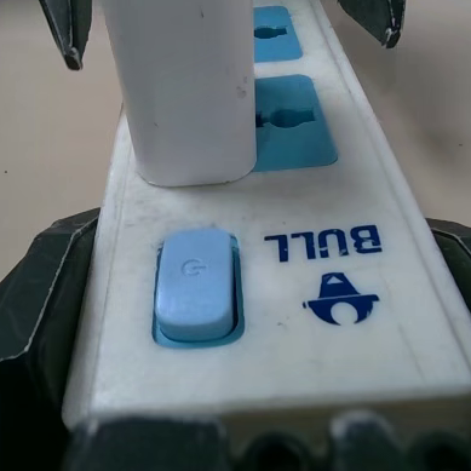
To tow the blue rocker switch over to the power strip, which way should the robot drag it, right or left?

right

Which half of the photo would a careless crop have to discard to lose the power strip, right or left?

right

